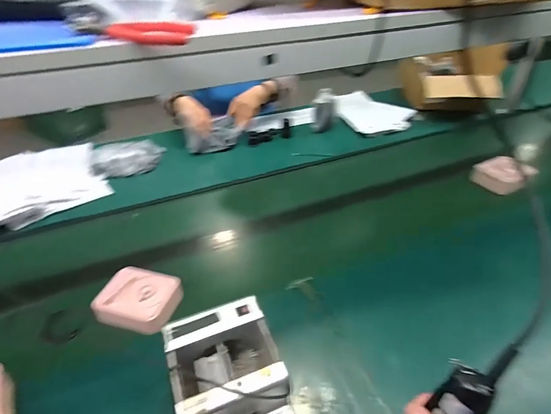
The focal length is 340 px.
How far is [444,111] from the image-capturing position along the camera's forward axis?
4.084 ft

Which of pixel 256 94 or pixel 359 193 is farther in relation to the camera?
pixel 256 94

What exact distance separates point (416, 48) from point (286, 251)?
58.6 cm

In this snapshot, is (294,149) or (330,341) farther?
(294,149)

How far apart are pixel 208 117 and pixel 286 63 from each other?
0.701m

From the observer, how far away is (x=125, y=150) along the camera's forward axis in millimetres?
1033

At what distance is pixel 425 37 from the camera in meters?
0.456

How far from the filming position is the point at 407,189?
31.75 inches

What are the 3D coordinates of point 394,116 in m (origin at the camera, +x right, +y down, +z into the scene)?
(0.426, -0.326, 1.235)

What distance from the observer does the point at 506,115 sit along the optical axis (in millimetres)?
1244

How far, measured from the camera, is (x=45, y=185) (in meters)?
0.998

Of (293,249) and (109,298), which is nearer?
(109,298)

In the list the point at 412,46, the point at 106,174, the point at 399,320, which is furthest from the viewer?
the point at 106,174

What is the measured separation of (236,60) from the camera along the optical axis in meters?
0.407

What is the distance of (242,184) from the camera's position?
3.148 feet

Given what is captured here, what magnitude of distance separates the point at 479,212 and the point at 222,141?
0.742 metres

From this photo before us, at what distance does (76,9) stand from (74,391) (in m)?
0.512

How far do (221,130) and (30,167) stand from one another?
58.9 cm

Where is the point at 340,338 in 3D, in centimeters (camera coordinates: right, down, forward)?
(11.1, 22.2, 58.3)

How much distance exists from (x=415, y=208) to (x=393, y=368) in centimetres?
34.2

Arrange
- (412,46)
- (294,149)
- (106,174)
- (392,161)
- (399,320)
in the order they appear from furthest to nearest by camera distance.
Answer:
(392,161)
(294,149)
(106,174)
(399,320)
(412,46)

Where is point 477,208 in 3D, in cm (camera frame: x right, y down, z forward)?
(38.6, 0.3, 65.6)

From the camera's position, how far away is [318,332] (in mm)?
603
